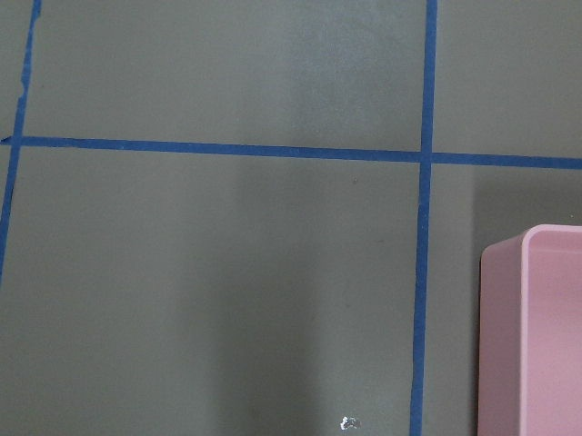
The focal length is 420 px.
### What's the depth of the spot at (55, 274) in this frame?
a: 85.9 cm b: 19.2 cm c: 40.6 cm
c

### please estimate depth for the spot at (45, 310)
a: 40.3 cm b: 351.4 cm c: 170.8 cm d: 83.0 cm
a

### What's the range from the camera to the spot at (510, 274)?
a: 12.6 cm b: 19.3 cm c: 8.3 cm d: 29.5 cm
d

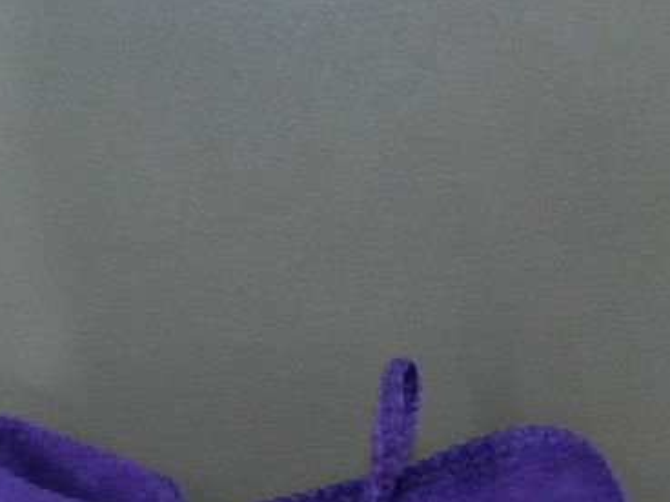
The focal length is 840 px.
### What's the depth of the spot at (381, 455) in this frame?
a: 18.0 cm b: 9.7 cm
a

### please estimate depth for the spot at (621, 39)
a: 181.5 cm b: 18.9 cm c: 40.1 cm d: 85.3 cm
b

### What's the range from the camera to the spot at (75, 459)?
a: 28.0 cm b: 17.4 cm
b

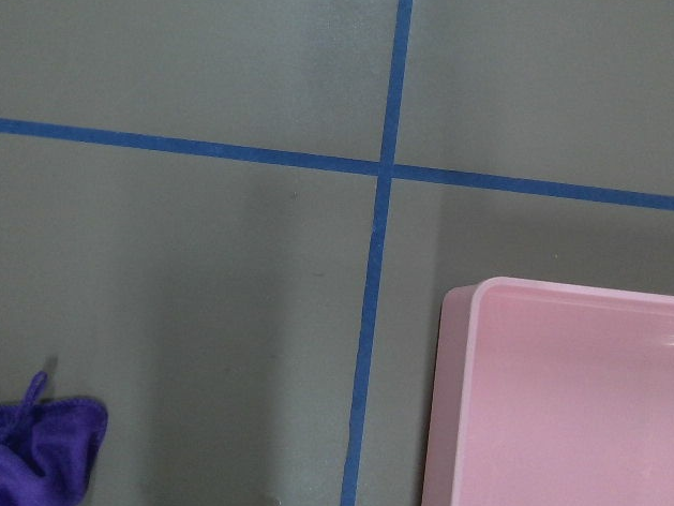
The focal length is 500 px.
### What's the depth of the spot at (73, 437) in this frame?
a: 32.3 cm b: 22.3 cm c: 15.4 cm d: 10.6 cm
a

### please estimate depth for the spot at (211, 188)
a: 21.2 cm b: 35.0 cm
b

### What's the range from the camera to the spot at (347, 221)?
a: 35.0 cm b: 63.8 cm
a

